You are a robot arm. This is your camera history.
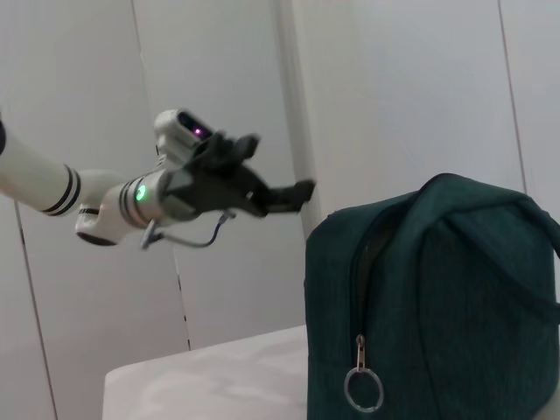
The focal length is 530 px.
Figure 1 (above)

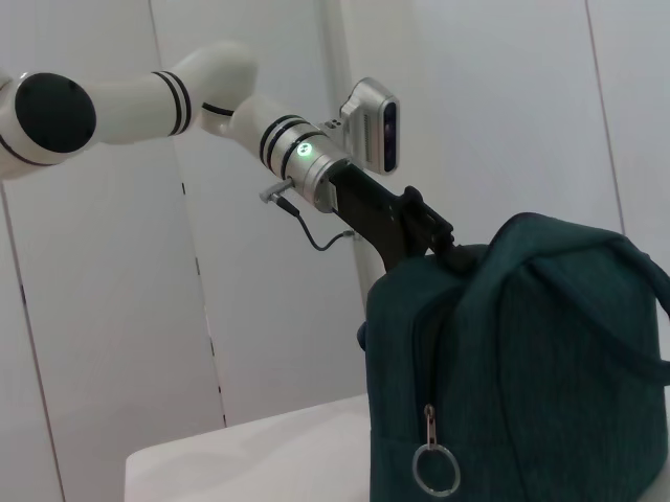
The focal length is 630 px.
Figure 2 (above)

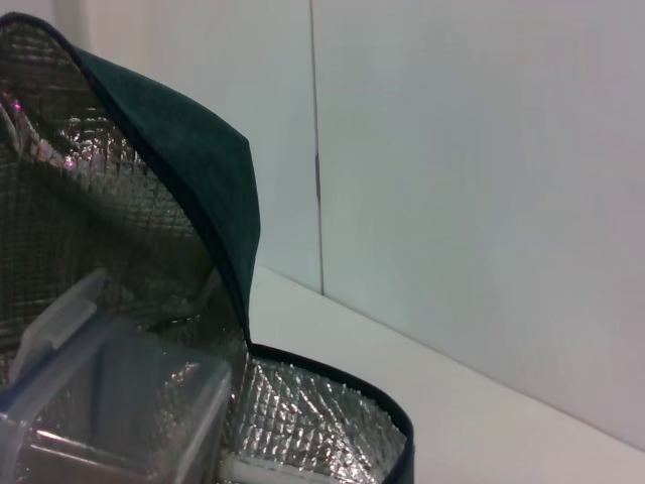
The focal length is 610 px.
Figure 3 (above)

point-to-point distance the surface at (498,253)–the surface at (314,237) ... 0.21 m
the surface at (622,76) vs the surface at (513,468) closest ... The surface at (622,76)
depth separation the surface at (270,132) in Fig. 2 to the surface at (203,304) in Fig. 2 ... 0.67 m
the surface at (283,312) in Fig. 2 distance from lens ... 1.24 m
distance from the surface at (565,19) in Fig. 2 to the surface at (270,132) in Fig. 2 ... 0.38 m
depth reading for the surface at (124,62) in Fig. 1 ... 1.23 m
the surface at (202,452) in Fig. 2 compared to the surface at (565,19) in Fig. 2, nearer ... The surface at (202,452) in Fig. 2
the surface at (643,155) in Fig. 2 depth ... 0.63 m
